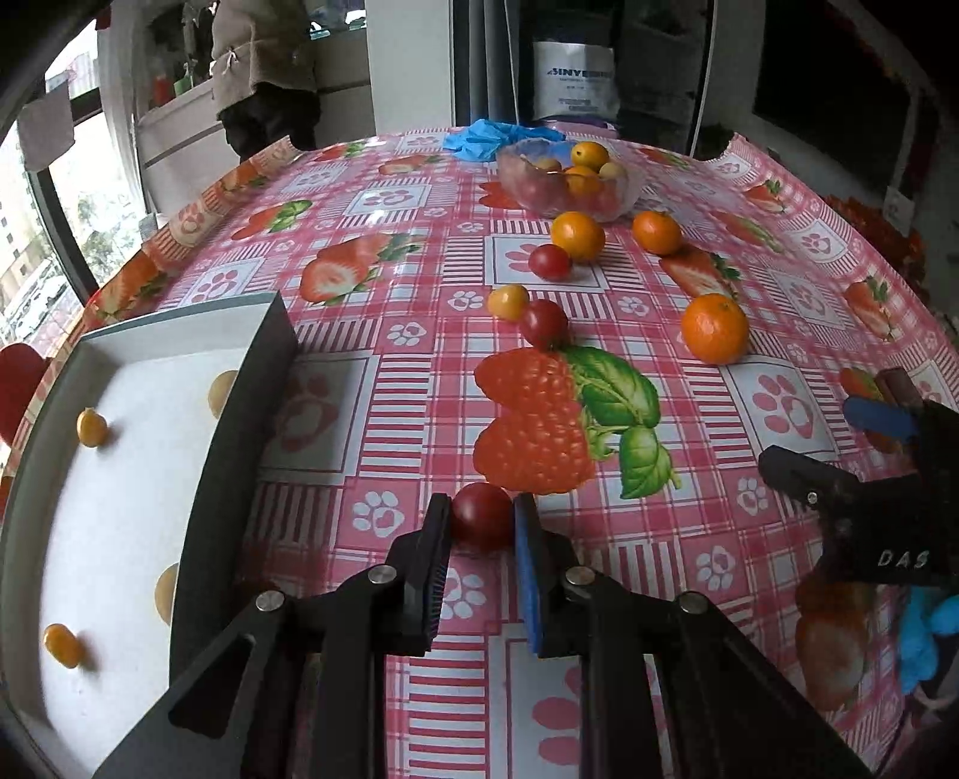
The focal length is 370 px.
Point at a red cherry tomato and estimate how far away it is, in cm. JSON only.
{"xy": [480, 507], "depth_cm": 10.8}
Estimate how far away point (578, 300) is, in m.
0.20
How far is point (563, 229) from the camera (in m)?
0.21
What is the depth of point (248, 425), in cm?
13.3
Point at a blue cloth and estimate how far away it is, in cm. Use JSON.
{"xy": [478, 144], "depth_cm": 36.3}
